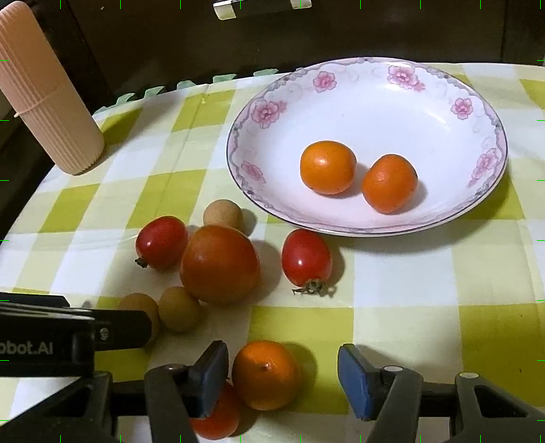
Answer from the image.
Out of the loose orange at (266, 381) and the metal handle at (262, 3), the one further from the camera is the metal handle.
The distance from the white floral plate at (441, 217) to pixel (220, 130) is 21 cm.
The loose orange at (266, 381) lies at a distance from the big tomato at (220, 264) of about 6 cm.
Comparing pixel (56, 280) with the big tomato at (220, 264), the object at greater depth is pixel (56, 280).
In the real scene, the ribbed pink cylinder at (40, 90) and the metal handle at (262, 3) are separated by 21 cm, point to point.
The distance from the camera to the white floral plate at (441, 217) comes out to 16 cm.
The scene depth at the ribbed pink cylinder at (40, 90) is 24 cm.
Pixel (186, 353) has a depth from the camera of 18 cm.
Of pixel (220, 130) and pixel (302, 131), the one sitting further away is pixel (220, 130).
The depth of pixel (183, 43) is 34 cm.
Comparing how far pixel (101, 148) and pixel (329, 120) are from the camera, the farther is pixel (101, 148).
